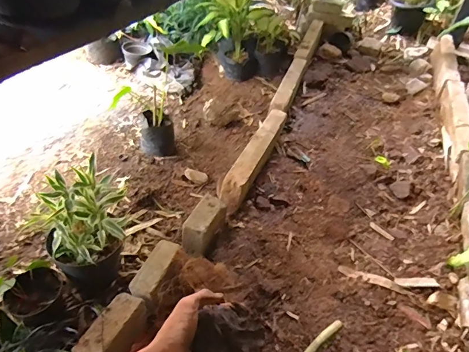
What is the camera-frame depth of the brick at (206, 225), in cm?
120.8
